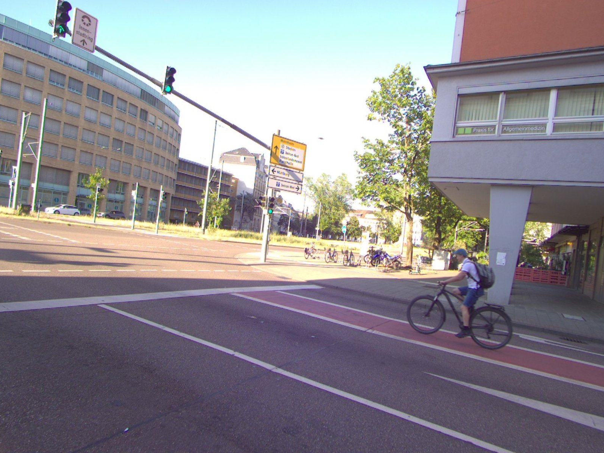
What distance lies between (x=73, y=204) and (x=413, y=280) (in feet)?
198

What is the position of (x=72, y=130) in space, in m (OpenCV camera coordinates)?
(-36.89, -14.81, 60.26)

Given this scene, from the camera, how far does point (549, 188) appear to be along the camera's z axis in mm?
12682

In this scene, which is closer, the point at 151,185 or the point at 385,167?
the point at 385,167

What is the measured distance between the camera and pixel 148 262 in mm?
12229

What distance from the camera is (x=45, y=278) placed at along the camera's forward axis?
742 centimetres

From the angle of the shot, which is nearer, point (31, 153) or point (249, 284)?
point (249, 284)

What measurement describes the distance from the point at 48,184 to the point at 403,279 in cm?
6047

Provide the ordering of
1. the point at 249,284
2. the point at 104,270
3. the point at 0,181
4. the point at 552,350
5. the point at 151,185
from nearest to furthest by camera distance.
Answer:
the point at 552,350 < the point at 104,270 < the point at 249,284 < the point at 0,181 < the point at 151,185

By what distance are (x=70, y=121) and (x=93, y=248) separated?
56.8m

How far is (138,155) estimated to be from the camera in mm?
72722

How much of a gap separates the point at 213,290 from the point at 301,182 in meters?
11.0

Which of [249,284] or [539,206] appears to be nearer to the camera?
[249,284]

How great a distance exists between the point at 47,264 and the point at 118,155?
2595 inches

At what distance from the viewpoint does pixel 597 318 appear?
11857mm

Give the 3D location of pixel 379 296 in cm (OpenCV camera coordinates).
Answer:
(251, 217, 1193)

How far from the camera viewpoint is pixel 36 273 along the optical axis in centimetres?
773

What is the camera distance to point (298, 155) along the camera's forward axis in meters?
18.6

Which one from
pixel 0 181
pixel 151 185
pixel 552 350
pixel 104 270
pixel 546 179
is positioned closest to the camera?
pixel 552 350

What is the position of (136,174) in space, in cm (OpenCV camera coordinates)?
(-3218, -963, 7256)

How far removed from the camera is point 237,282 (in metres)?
10.6

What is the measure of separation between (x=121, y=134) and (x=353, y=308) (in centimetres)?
7018

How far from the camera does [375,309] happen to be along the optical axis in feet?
31.3
